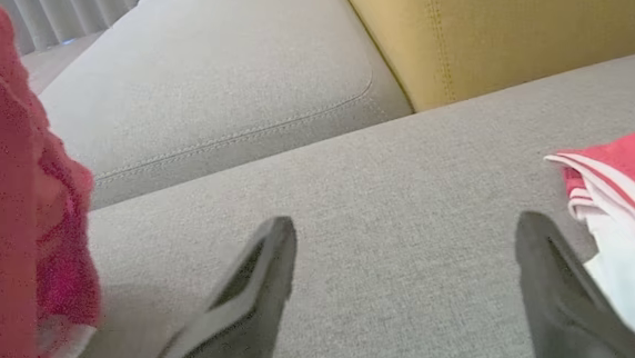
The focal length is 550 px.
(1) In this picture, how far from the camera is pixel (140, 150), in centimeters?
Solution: The depth is 60.7cm.
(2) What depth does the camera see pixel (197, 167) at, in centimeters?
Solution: 59.0cm from the camera.
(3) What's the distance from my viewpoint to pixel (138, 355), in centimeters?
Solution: Looks like 25.3cm.
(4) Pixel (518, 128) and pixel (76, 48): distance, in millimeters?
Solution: Roughly 3409mm in a straight line.
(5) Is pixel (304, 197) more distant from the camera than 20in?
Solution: nope
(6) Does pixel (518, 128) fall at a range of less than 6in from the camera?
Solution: nope
